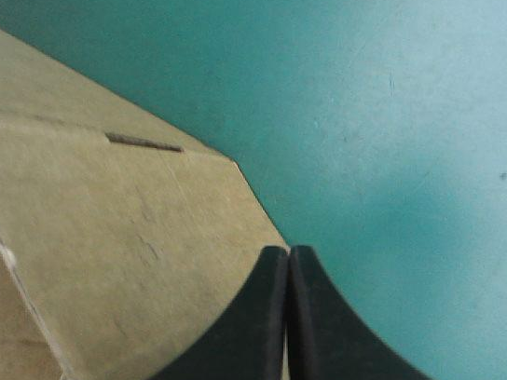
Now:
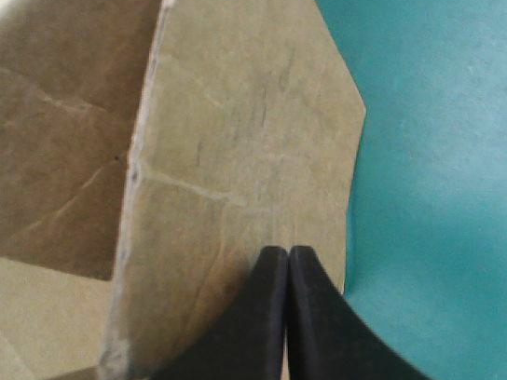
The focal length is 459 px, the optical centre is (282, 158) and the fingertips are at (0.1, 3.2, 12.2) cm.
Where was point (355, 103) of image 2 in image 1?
[223, 167]
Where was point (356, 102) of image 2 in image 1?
[224, 166]
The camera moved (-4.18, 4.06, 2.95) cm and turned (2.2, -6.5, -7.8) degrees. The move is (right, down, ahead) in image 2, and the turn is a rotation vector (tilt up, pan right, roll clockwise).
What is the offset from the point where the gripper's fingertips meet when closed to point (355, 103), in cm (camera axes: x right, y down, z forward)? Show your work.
Same point in image 1: (223, 167)
Lens distortion: small
Without the rotation = (223, 167) rotated by (-2.2, 6.5, 7.8) degrees = (273, 180)
Disparity in x = 273 - 355 = -82 px
Pixels from centre = 273 - 282 = -9 px
Depth = (focal length · move right - pixels from centre · move ahead) / disparity = (459 · (-4.18) - (-9) · 2.95) / (-82) = (-1918.62 - (-26.55)) / (-82) = -1892.07 / (-82) = 23.1 cm
Right of the camera = (x - centre x) · depth / focal length = (355 - 282) · 23.1 / 459 = 3.7 cm
Down from the camera = (y - centre y) · depth / focal length = (103 - 158) · 23.1 / 459 = -2.8 cm
From the fingertips = (right, down, depth) - fingertips = (3.7, -2.8, 23.1) - (0.1, 3.2, 12.2) = (3.6, -6.0, 10.9) cm
Between the fingers? no
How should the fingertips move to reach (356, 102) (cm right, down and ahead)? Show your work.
Same point in image 1: (224, 166)
Lens distortion: small
Without the rotation = (224, 166) rotated by (-2.2, 6.5, 7.8) degrees = (274, 179)
Disparity in x = 274 - 356 = -82 px
Pixels from centre = 274 - 282 = -8 px
Depth = (focal length · move right - pixels from centre · move ahead) / disparity = (459 · (-4.18) - (-8) · 2.95) / (-82) = (-1918.62 - (-23.6)) / (-82) = -1895.02 / (-82) = 23.1 cm
Right of the camera = (x - centre x) · depth / focal length = (356 - 282) · 23.1 / 459 = 3.7 cm
Down from the camera = (y - centre y) · depth / focal length = (102 - 158) · 23.1 / 459 = -2.8 cm
From the fingertips = (right, down, depth) - fingertips = (3.7, -2.8, 23.1) - (0.1, 3.2, 12.2) = (3.6, -6.0, 10.9) cm
Between the fingers? no
